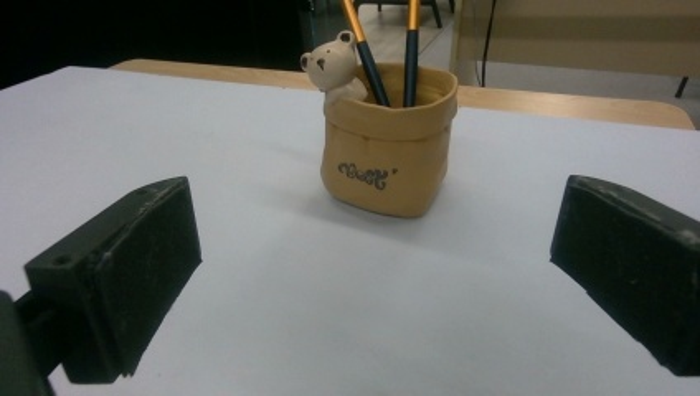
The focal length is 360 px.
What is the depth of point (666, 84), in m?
1.861
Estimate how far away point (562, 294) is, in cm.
17.6
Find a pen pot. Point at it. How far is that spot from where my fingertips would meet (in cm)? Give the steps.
Where the fingertips would meet: pixel (377, 225), depth ≈ 11.2 cm
Pen pot: pixel (387, 142), depth ≈ 19.6 cm
Ahead = object depth − fingertip depth = 19.6 − 11.2 = 8.4 cm
Right of the fingertips ≈ 1.2 cm
Down from the fingertips ≈ -3.9 cm
Total distance = √(ahead² + right² + down²) = √(8.4² + 1.2² + (-3.9)²) = 9.3 cm
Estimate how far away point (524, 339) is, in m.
0.160
